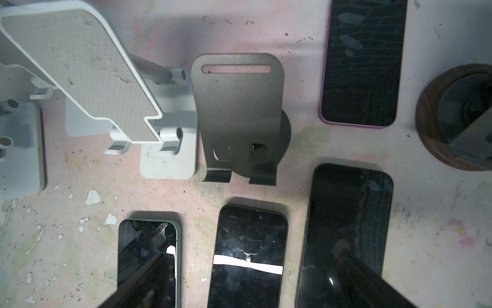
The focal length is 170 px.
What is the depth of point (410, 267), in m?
0.164
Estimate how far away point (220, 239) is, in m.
0.180
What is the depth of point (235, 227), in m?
0.178
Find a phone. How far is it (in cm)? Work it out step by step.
Location: (252, 230)
Edges: (214, 255), (283, 263)
Apparent size = √((283 − 214)² + (263 − 255)²) = 69 px
Physical size ≈ 7.0 cm
Distance from the camera = focal length × physical size / apparent size = 170 × 7.0 / 69 = 17.2 cm
